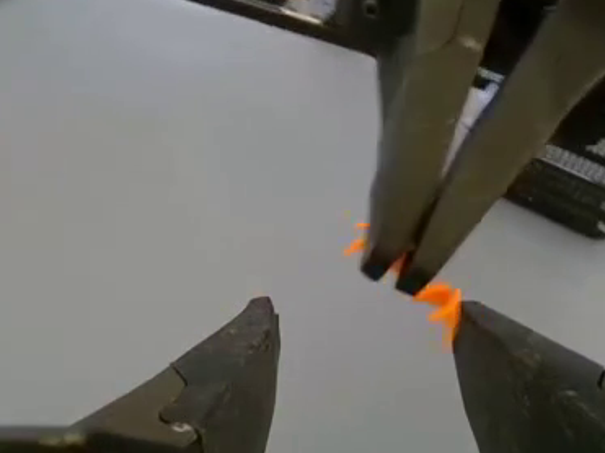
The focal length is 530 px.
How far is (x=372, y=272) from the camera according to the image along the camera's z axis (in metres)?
0.09

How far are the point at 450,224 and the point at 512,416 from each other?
3.1 cm

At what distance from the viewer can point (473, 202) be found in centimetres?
8.9

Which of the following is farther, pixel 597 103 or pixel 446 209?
pixel 597 103

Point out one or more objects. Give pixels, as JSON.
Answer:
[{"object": "orange trinket", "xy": [439, 302]}]

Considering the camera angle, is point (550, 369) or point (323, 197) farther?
point (323, 197)

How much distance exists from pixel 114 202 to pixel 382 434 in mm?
228

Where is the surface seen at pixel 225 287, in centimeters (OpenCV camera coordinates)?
(-4.7, 3.7, 32.2)

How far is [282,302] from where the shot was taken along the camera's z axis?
322 millimetres

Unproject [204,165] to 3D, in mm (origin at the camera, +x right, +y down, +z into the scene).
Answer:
(-75, -47, 408)

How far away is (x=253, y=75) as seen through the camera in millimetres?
534

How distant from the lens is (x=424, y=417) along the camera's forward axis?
0.28 meters

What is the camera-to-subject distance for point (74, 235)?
1.080ft

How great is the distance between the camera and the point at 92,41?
52.2 centimetres

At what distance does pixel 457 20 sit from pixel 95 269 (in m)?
0.27

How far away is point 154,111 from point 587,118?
38.7cm

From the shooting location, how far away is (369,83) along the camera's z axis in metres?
0.57

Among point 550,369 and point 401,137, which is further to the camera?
point 401,137
